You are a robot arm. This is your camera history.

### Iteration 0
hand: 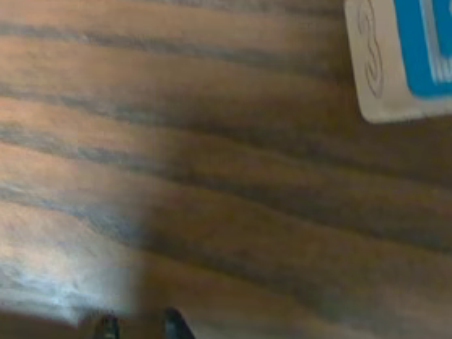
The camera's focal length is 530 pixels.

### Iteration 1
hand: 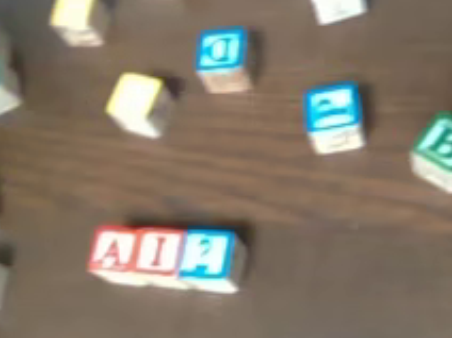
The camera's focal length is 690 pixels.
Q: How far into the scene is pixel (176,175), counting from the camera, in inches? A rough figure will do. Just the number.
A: 18
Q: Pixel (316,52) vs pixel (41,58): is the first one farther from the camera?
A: No.
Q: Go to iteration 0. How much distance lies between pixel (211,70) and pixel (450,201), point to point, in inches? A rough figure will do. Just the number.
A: 2

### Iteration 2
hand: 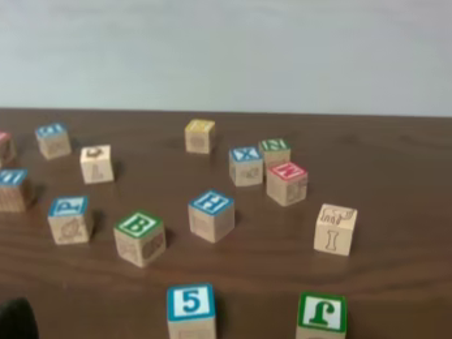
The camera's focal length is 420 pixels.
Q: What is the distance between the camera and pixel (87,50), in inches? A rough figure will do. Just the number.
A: 24

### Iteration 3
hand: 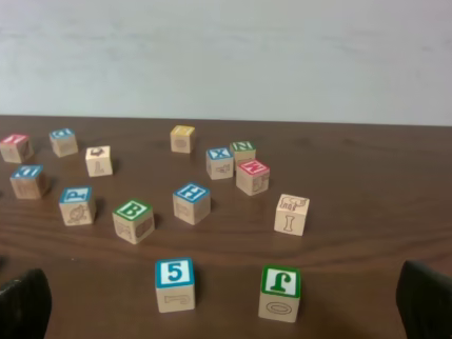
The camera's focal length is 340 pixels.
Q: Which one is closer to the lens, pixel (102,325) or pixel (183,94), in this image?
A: pixel (102,325)
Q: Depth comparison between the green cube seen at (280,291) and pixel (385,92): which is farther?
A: pixel (385,92)
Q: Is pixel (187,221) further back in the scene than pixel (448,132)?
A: No.
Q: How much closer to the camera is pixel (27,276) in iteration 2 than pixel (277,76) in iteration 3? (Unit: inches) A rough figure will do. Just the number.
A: 9
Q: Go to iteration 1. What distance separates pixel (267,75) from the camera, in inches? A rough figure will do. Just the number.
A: 19
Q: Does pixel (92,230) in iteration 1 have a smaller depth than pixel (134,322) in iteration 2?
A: No.
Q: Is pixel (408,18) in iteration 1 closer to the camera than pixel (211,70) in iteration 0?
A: No.
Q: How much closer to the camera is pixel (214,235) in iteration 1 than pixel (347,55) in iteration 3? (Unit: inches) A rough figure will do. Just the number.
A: 6
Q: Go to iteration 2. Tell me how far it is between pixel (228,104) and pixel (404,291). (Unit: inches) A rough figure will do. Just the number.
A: 15
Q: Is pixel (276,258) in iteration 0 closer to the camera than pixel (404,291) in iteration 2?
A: Yes.
